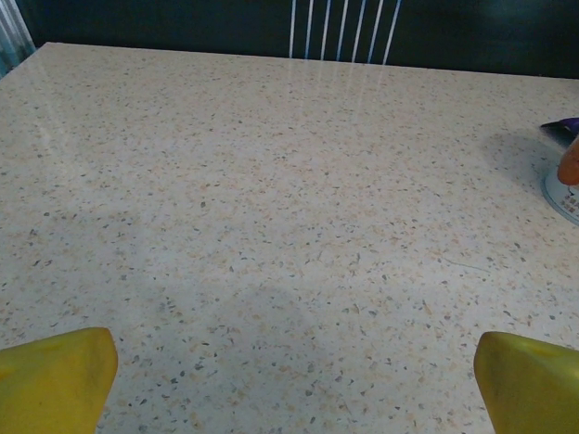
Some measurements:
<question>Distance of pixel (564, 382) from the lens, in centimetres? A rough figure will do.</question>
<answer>~7 cm.</answer>
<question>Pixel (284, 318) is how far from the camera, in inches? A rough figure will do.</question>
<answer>~8 in.</answer>
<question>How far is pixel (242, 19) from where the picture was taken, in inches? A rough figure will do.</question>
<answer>~16 in.</answer>
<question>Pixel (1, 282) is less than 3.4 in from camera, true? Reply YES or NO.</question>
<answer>NO.</answer>
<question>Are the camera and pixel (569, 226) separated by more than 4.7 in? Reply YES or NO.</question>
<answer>YES.</answer>
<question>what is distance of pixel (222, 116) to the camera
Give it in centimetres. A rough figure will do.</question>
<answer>~33 cm.</answer>
